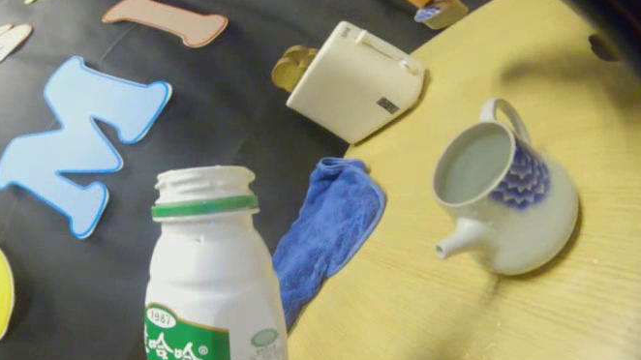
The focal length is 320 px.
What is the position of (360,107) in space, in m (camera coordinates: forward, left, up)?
(0.542, -0.078, 0.146)

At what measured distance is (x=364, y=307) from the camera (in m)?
0.292

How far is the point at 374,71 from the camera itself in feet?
1.539

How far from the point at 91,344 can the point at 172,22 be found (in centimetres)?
85.2

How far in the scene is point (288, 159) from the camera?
2.021 feet

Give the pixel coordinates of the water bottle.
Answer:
[218,325]

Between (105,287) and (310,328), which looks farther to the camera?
(105,287)

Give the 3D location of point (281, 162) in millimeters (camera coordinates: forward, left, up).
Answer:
(609, 75, 40)

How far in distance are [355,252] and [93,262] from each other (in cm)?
46.8

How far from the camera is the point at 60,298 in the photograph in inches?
15.50

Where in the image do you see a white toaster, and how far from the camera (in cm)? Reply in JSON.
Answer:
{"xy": [356, 79], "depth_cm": 48.5}

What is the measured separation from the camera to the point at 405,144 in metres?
0.469

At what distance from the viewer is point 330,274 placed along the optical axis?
0.390 metres

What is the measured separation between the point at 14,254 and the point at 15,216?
0.304 ft

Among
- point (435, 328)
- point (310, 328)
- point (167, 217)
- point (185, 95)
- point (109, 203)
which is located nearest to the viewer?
point (167, 217)

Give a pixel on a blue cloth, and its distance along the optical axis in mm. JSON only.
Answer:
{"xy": [326, 230], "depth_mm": 452}

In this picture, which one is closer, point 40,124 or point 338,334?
point 338,334

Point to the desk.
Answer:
[564, 355]

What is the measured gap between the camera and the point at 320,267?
403mm

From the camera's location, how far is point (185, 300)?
81mm

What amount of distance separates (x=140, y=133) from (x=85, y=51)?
31.3cm
